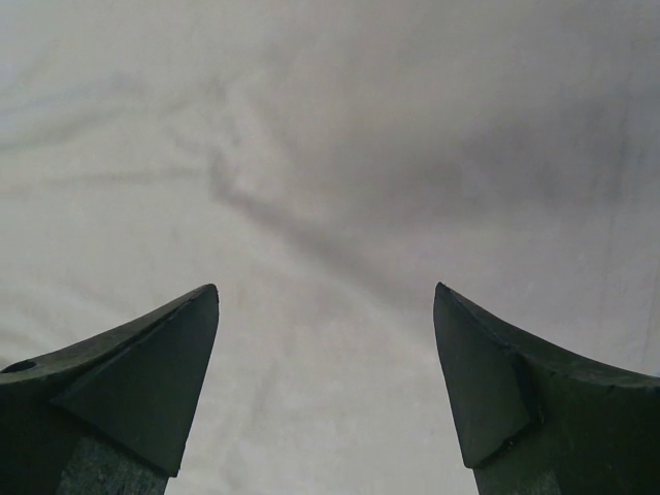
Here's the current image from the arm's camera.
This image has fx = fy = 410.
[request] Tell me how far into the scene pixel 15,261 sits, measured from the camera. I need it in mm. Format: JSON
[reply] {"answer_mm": 225}
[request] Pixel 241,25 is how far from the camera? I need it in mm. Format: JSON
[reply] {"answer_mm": 174}
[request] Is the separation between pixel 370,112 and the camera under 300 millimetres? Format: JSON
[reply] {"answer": true}
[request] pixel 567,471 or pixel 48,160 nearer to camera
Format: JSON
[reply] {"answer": "pixel 567,471"}
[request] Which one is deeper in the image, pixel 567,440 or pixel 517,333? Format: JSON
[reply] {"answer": "pixel 517,333"}
